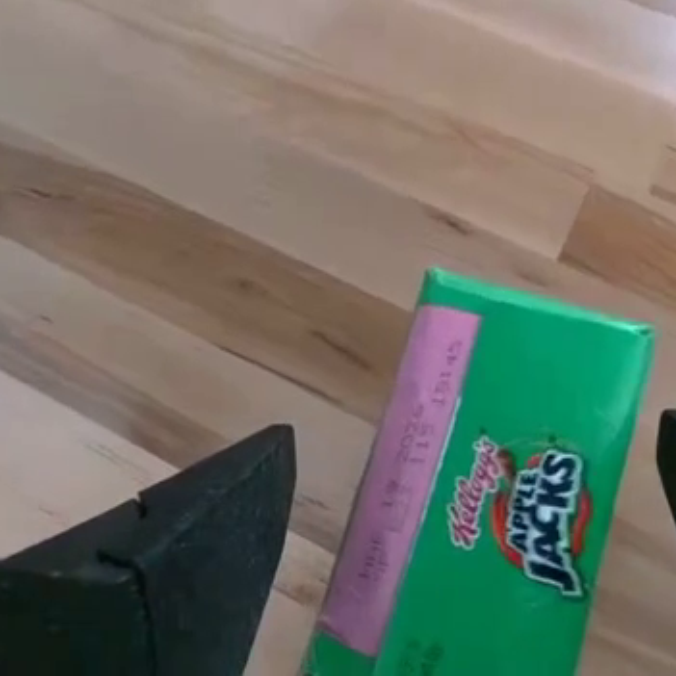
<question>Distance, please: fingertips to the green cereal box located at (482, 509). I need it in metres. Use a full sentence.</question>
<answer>Distance from the claw tips to the green cereal box is estimated at 0.017m.</answer>
